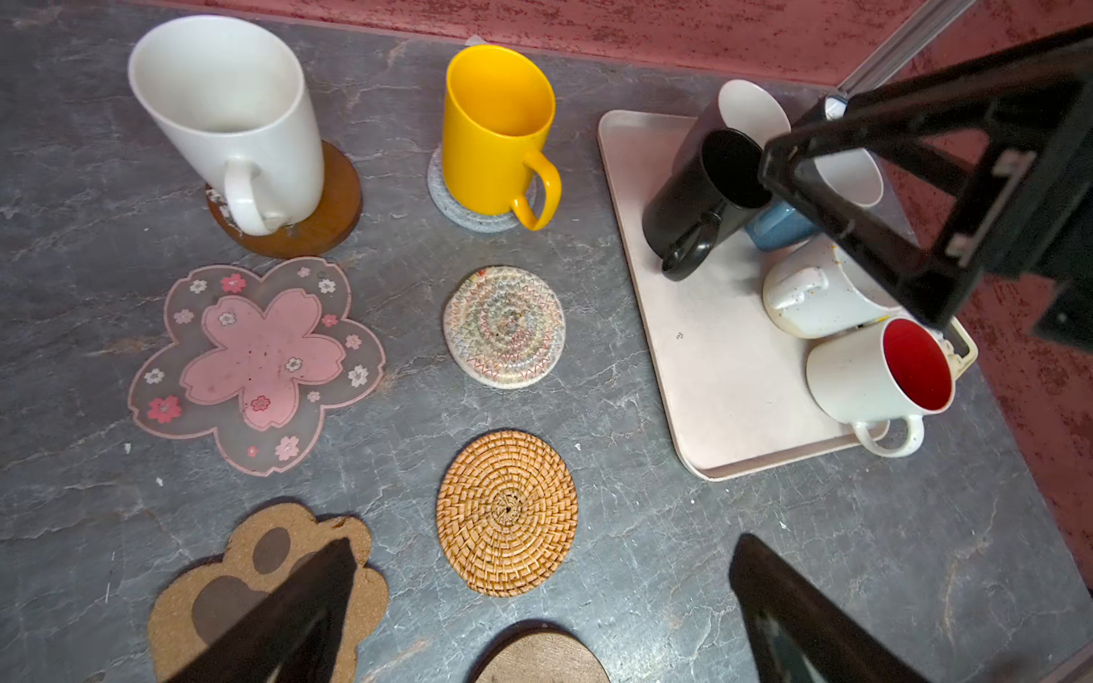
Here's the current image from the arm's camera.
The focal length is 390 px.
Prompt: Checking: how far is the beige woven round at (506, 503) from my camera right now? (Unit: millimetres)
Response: Around 291 millimetres

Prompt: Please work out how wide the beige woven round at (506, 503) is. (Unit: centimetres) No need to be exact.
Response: Around 11 centimetres

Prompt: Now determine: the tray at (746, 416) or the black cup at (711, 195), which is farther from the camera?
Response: The tray

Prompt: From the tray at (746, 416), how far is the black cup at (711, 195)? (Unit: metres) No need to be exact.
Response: Around 0.20 metres

